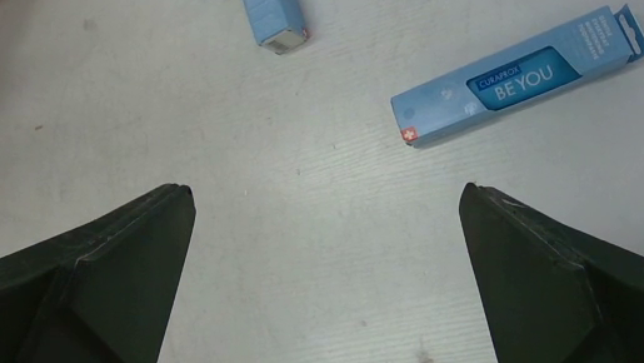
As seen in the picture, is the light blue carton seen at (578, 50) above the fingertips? yes
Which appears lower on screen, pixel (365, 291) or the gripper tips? pixel (365, 291)
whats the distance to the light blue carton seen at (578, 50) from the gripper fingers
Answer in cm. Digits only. 24.8
